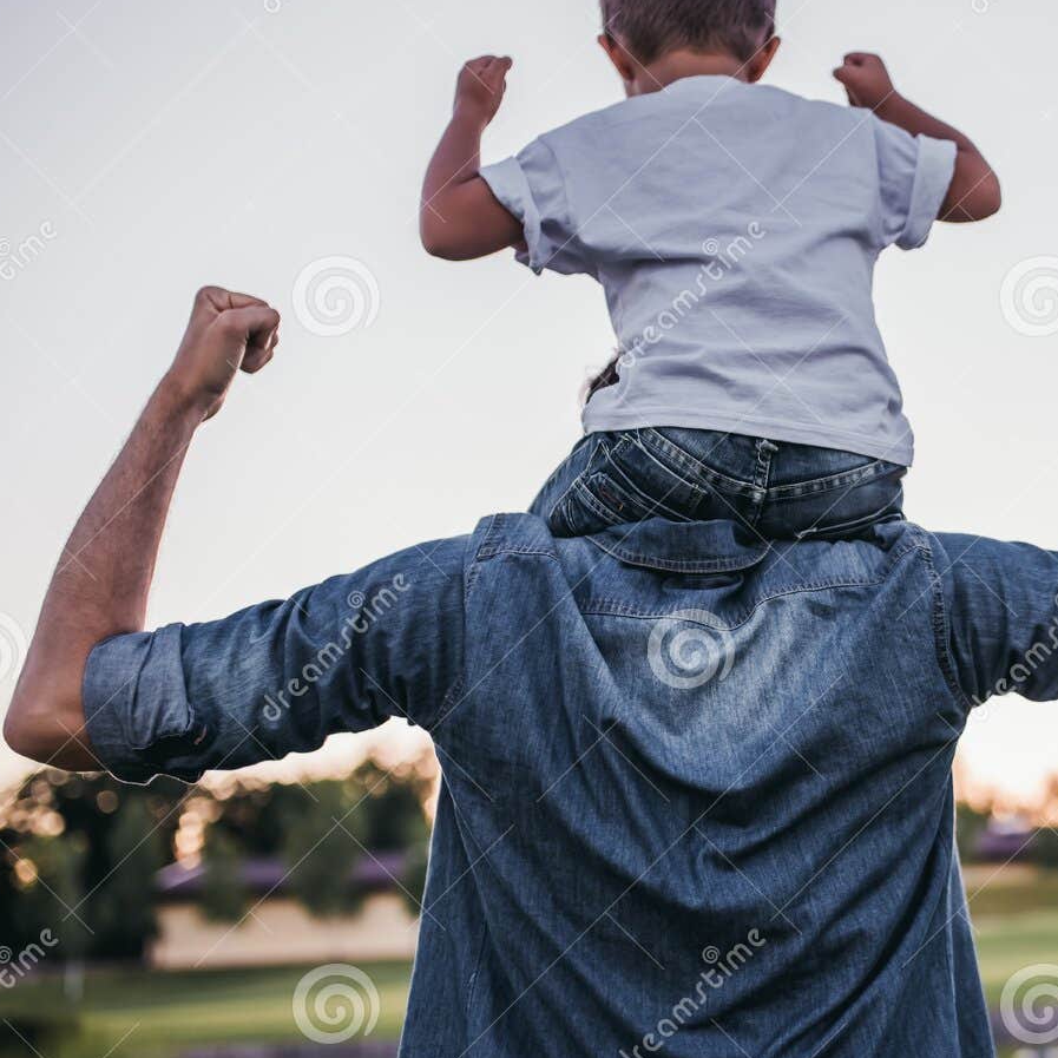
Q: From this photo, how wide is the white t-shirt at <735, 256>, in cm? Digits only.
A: 29.2
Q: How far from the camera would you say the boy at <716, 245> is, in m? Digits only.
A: 1.995
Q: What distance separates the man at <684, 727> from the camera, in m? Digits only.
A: 1.862
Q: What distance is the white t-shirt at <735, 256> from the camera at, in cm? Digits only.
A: 199.2
